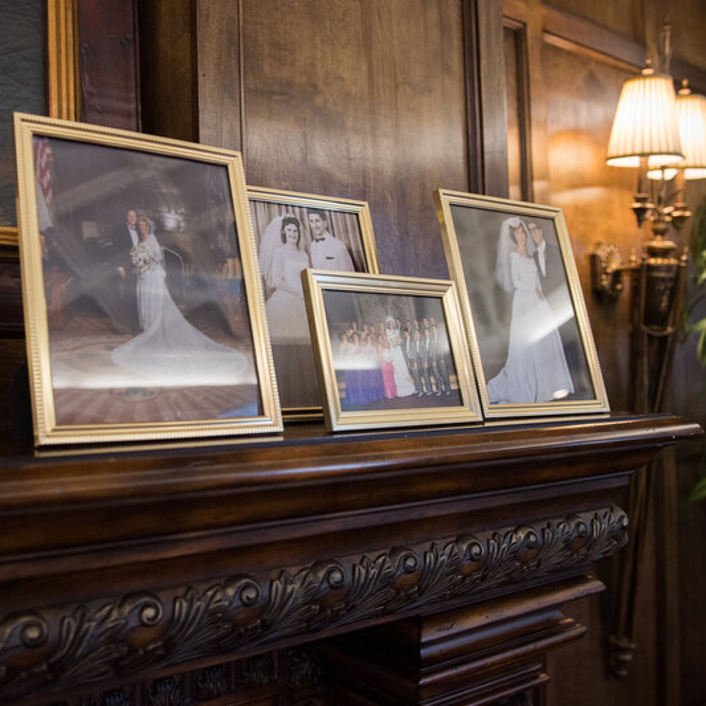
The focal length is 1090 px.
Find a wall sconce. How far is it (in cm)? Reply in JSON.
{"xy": [655, 280], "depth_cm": 175.7}
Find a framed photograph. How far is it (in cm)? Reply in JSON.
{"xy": [138, 286], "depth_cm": 86.7}
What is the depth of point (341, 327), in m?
0.939
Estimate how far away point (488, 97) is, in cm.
133.8
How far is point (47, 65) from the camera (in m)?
1.065
